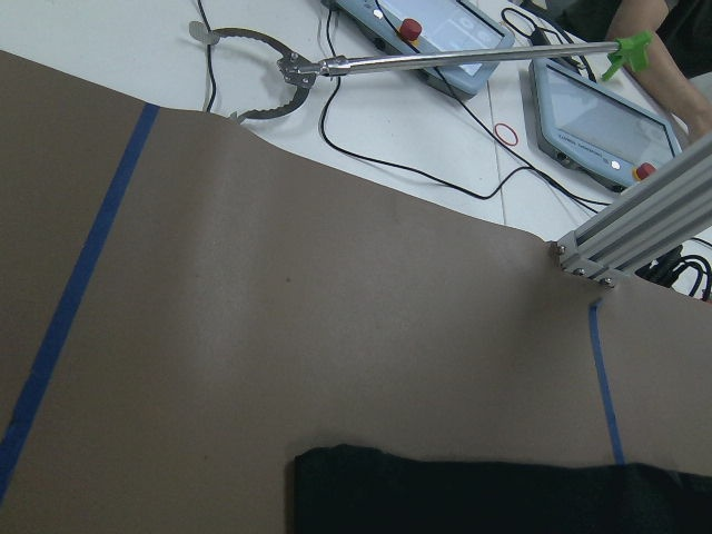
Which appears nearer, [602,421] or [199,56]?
[602,421]

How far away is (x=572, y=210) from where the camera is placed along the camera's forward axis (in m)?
0.720

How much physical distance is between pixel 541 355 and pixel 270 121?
370mm

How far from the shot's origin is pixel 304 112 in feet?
1.968

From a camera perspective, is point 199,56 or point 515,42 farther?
point 515,42

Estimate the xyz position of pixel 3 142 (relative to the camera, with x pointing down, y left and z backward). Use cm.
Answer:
(-7.8, 21.6, -31.6)

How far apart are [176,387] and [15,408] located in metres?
0.076

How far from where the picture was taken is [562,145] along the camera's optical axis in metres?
0.746

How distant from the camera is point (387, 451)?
0.321 metres

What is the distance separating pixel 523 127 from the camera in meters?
0.776

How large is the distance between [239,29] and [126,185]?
0.334 m

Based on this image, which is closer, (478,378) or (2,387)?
(2,387)

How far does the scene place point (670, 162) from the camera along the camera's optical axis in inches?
15.12

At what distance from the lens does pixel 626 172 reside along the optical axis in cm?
77.7

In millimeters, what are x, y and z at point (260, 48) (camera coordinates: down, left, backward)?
(-266, 115, -621)

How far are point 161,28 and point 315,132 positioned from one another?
202 mm

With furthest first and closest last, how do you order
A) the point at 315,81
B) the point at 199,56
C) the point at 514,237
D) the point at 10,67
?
the point at 315,81 → the point at 199,56 → the point at 514,237 → the point at 10,67

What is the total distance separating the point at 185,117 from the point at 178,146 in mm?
28

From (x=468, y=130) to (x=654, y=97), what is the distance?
1.795 ft

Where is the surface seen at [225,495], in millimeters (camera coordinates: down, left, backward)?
(118, 69, -271)

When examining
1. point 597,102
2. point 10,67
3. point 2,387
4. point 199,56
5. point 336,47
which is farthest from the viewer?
point 597,102

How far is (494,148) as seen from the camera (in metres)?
0.719

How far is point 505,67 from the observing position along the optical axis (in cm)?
84.6
